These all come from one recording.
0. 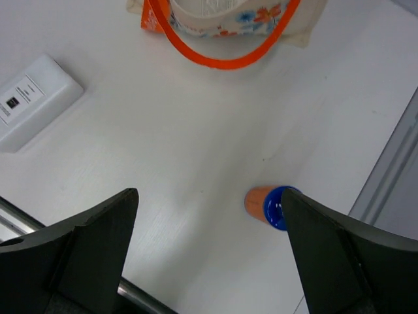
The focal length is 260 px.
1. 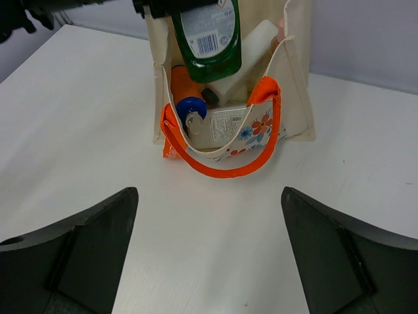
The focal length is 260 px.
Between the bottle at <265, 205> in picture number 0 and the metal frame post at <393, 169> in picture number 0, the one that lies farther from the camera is the metal frame post.
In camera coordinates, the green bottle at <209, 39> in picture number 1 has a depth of 33.1 centimeters.
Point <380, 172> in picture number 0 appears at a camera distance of 47.3 centimeters.
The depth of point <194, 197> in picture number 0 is 43.9 centimeters.
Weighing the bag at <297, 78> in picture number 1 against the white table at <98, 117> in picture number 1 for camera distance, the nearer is the bag.
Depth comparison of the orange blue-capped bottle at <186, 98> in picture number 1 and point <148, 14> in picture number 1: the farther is the orange blue-capped bottle at <186, 98> in picture number 1.
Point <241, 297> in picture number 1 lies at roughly 39.9 centimeters from the camera.
